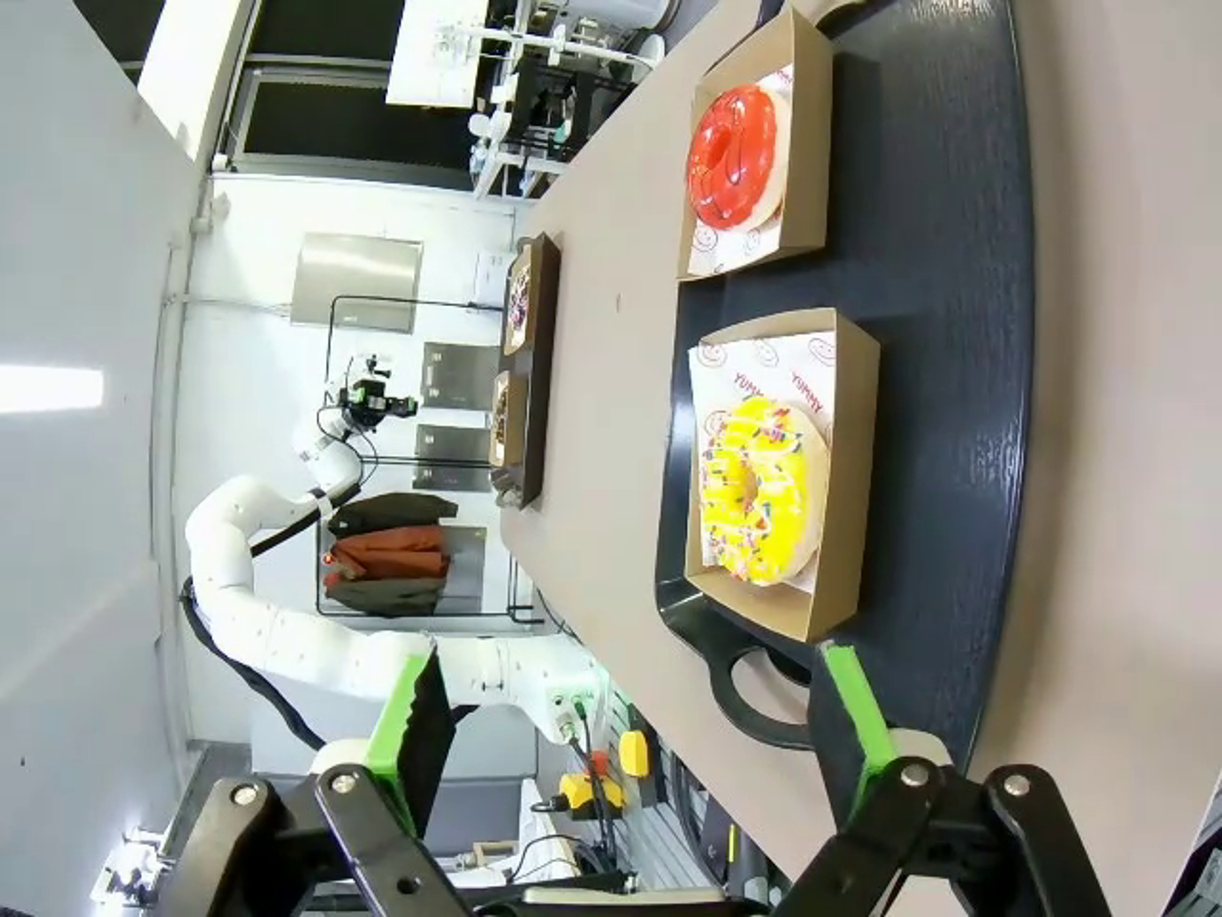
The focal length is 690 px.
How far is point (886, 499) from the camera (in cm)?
29.2
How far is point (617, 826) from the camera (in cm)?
97.3
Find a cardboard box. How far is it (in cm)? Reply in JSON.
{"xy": [833, 606], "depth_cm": 29.7}
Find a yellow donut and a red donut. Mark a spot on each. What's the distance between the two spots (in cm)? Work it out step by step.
Yellow donut: pixel (766, 467), depth ≈ 32.4 cm
Red donut: pixel (739, 144), depth ≈ 35.8 cm
Gap across the image ≈ 18.3 cm
Depth gap = 35.8 - 32.4 = 3.4 cm
Total distance = sqrt(gap across the image^2 + depth gap^2) = sqrt(18.3^2 + 3.4^2) = 18.6 cm
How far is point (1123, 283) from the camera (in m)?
0.180
